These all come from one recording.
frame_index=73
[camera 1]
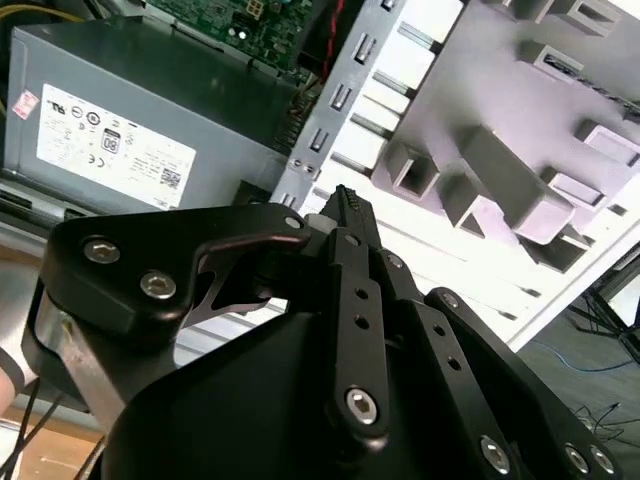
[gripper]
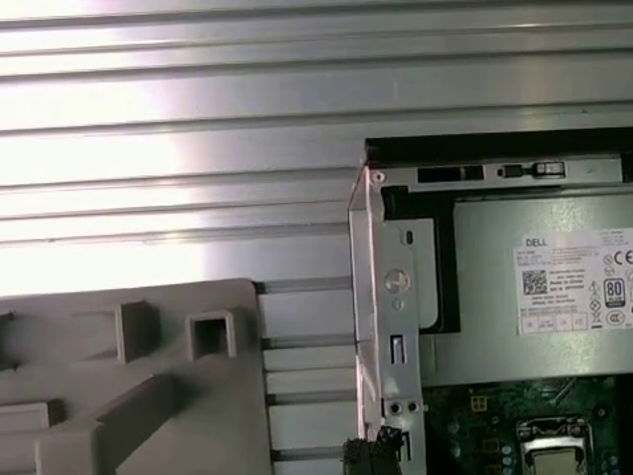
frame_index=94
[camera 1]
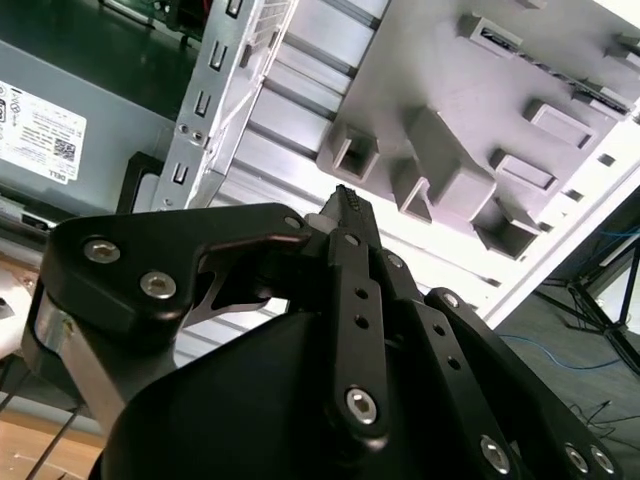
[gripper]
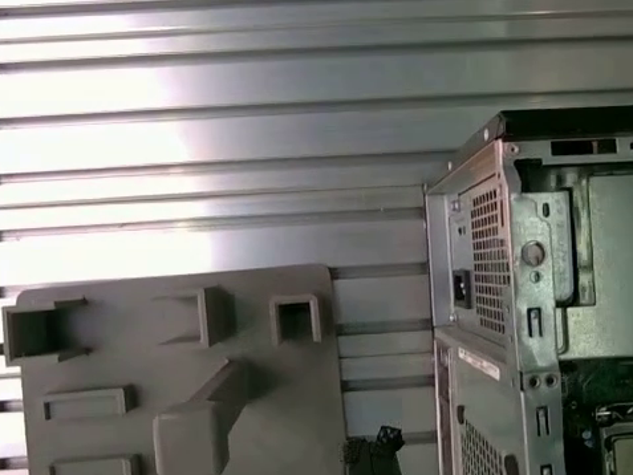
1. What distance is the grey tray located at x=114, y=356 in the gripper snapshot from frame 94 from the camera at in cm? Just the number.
36
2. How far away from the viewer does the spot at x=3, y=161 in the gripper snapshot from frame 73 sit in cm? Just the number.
38
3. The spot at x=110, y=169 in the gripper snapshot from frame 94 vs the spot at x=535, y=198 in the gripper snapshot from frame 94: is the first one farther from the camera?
yes
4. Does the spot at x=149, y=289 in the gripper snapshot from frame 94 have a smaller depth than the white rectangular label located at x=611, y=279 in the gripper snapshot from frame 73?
no
